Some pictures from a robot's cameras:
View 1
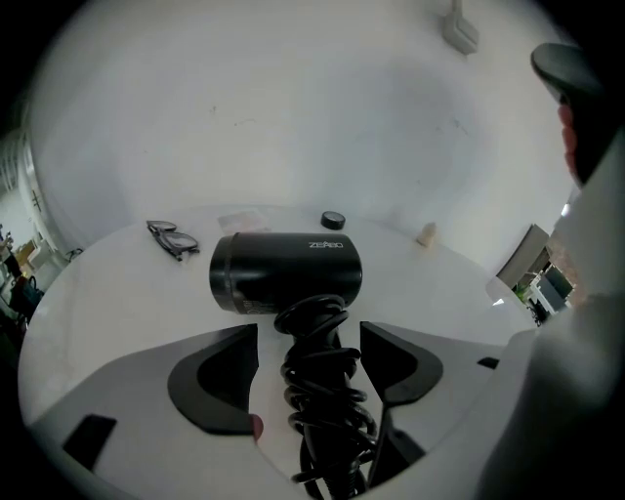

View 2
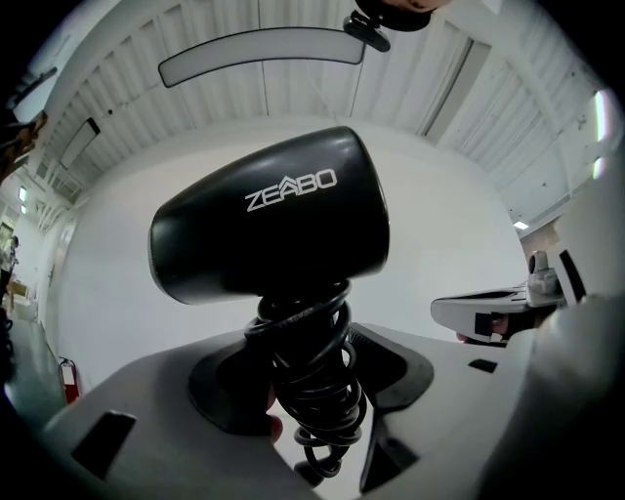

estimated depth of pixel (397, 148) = 86 cm
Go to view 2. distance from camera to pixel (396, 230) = 58 cm
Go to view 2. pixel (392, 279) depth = 50 cm
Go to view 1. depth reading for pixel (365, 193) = 42 cm
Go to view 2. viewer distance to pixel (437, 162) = 87 cm
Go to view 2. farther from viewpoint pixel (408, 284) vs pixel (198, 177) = pixel (198, 177)
